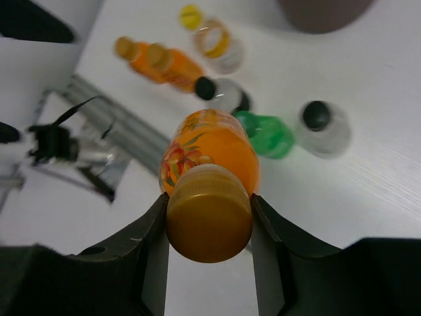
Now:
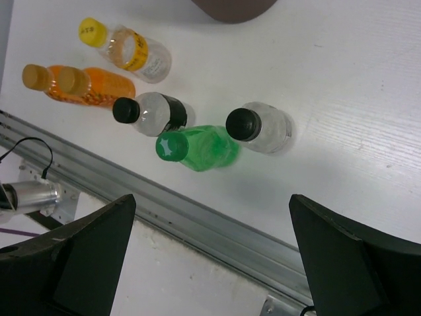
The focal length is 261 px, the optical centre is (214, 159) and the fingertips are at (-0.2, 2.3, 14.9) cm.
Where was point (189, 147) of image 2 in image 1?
[259, 129]
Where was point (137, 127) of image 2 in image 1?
[205, 107]
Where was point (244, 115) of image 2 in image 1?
[318, 107]
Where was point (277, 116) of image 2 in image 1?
[342, 119]
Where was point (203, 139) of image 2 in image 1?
[271, 126]
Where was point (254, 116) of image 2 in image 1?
[327, 110]
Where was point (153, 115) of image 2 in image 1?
[222, 99]
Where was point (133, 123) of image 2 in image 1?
[207, 101]
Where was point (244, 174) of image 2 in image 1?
[292, 171]
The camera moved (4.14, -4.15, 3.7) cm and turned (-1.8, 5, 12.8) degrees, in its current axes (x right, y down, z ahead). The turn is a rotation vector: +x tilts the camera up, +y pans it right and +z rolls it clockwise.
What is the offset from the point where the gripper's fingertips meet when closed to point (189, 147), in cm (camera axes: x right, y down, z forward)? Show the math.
Same point in image 1: (259, 129)
Lens distortion: small
Without the rotation = (259, 129) rotated by (1.8, -5, -12.8) degrees = (228, 114)
Disparity in x = 228 − 189 = 39 px
Pixels from centre = 228 − 214 = 14 px
Depth = (focal length × move right − pixels from centre × move ahead) ÷ disparity = (261 × 4.14 − 14 × 3.7) ÷ 39 = (1080.54 − 51.8) ÷ 39 = 1028.74 ÷ 39 = 26.4 cm
Right of the camera = (x − centre x) × depth ÷ focal length = (189 − 214) × 26.4 ÷ 261 = -2.5 cm
Down from the camera = (y − centre y) × depth ÷ focal length = (147 − 159) × 26.4 ÷ 261 = -1.2 cm
From the fingertips = (right, down, depth) − fingertips = (-2.5, -1.2, 26.4) − (-0.2, 2.3, 14.9) = (-2.3, -3.5, 11.5) cm
Between the fingers? no
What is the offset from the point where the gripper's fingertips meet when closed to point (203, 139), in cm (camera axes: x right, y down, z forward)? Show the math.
Same point in image 1: (271, 126)
Lens distortion: small
Without the rotation = (271, 126) rotated by (1.8, -5, -12.8) degrees = (238, 109)
Disparity in x = 238 − 203 = 35 px
Pixels from centre = 238 − 214 = 24 px
Depth = (focal length × move right − pixels from centre × move ahead) ÷ disparity = (261 × 4.14 − 24 × 3.7) ÷ 35 = (1080.54 − 88.8) ÷ 35 = 991.74 ÷ 35 = 28.3 cm
Right of the camera = (x − centre x) × depth ÷ focal length = (203 − 214) × 28.3 ÷ 261 = -1.2 cm
Down from the camera = (y − centre y) × depth ÷ focal length = (139 − 159) × 28.3 ÷ 261 = -2.2 cm
From the fingertips = (right, down, depth) − fingertips = (-1.2, -2.2, 28.3) − (-0.2, 2.3, 14.9) = (-1.0, -4.5, 13.4) cm
Between the fingers? no
